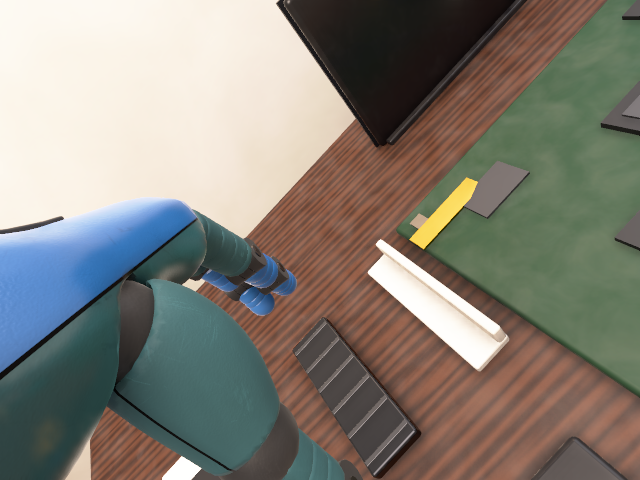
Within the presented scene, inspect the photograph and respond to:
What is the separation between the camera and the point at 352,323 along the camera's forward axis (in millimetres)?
558

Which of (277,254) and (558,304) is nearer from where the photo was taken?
(558,304)

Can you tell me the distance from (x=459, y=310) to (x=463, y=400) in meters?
0.096

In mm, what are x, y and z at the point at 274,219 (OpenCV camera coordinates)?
(-95, -43, 813)

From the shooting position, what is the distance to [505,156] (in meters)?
0.540

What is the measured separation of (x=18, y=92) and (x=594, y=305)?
1.045m

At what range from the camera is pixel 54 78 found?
81.6cm

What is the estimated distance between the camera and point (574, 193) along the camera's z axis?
455 millimetres

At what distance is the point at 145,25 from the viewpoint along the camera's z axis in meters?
0.850

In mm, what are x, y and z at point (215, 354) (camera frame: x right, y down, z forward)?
(-22, 24, 83)

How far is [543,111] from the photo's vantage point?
0.544 m

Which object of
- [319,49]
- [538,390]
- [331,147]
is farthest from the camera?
[331,147]

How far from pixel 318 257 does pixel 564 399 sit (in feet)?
1.318

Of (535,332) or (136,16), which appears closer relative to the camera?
(535,332)

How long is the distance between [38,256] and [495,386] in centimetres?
44.2

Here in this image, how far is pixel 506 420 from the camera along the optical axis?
388 millimetres

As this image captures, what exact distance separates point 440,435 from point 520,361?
11.5 cm

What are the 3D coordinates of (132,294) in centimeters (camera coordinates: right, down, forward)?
(-3.8, 1.1, 8.0)

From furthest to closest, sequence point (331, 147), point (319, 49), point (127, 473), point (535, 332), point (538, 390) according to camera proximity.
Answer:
point (331, 147)
point (127, 473)
point (319, 49)
point (535, 332)
point (538, 390)

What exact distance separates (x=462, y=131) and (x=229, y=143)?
638 millimetres

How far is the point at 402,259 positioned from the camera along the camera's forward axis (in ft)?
1.697

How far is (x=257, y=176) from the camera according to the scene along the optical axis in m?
1.134
